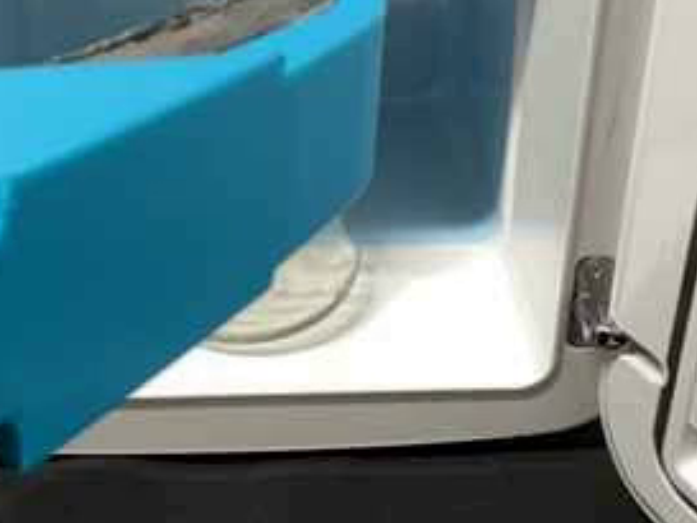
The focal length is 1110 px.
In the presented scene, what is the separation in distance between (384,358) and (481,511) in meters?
0.056

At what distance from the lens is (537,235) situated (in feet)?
1.193

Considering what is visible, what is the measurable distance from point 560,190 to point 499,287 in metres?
0.070

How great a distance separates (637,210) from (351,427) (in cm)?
11.9

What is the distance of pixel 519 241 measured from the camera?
15.20 inches

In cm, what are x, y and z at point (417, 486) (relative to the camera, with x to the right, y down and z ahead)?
(2.2, 7.1, 36.0)

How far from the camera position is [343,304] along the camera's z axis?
38.7cm

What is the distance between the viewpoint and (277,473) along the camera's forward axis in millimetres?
365

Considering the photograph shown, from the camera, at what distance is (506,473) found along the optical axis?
363mm

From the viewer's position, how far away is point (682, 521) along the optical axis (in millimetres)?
328

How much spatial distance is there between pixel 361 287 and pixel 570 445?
0.289ft

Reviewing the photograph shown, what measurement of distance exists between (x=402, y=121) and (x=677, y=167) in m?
0.226

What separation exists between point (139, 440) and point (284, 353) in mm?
55

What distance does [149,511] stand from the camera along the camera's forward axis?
1.159 feet

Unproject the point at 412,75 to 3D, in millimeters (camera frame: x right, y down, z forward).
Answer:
(30, -87, 514)

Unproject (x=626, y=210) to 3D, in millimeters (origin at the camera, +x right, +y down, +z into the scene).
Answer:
(77, -15, 313)

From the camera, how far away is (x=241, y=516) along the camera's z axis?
0.351 m

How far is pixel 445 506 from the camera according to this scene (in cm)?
35.3
